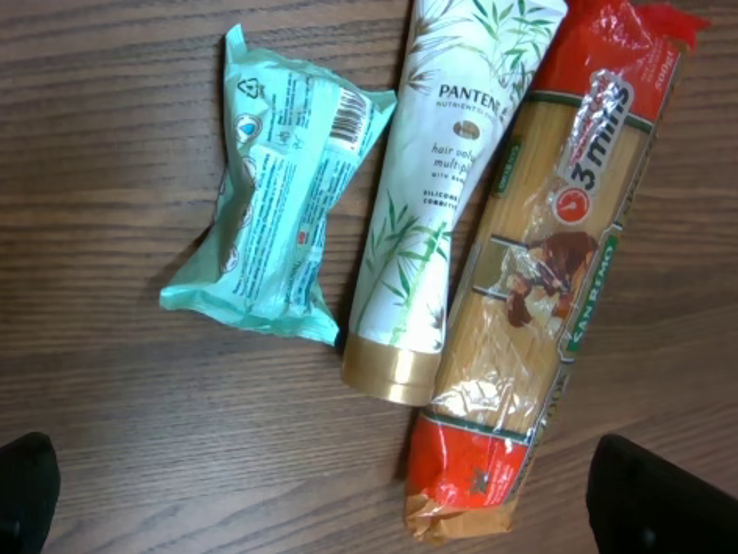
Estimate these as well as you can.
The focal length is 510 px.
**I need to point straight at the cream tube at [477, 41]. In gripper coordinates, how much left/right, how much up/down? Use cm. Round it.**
To center the cream tube at [477, 41] on the tool axis, the gripper moves 8 cm right and 7 cm up.

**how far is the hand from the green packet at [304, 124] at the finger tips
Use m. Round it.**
The fingertips are 0.16 m from the green packet at [304, 124].

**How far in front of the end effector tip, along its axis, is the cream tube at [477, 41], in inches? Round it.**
Roughly 7 in.

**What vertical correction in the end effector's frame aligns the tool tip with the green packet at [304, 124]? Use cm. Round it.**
The TCP, moving up or down in the gripper's own frame to center on the green packet at [304, 124], needs to go 4 cm up.

